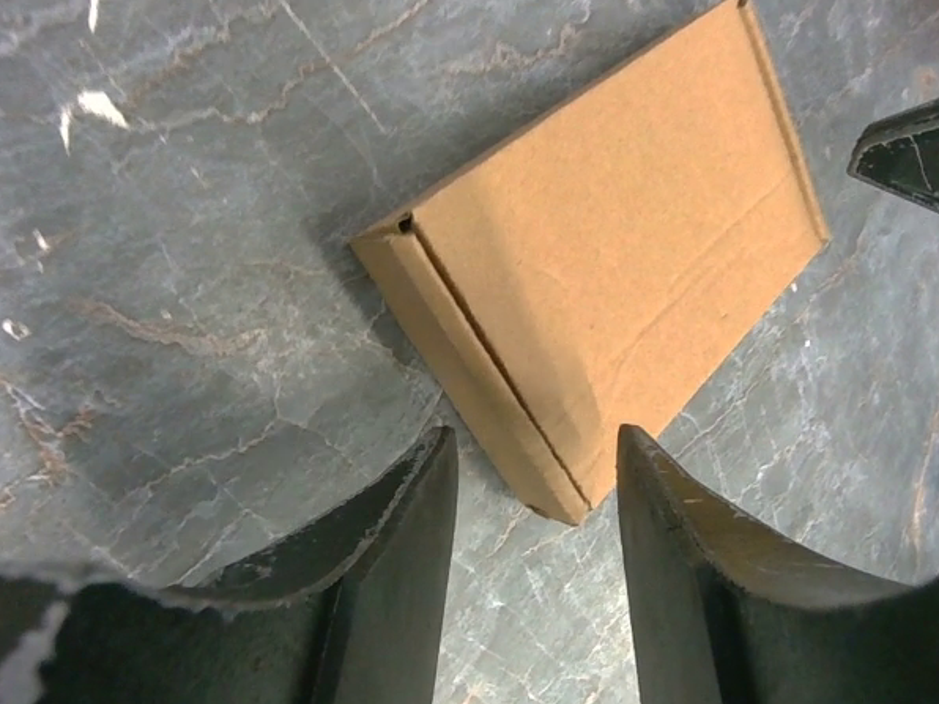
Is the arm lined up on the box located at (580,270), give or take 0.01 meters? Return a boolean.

false

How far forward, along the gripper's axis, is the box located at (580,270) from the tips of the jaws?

3.6 centimeters

